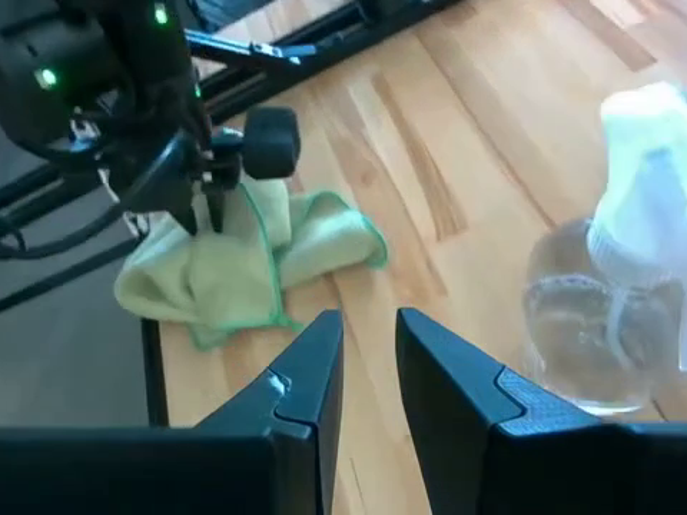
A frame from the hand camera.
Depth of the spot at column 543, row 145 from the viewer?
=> About 42.9 cm.
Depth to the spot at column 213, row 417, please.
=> Estimated at 6.0 cm.
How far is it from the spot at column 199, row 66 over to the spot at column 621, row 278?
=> Around 63.0 cm, point to point.
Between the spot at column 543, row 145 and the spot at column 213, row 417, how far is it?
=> Roughly 43.7 cm in a straight line.
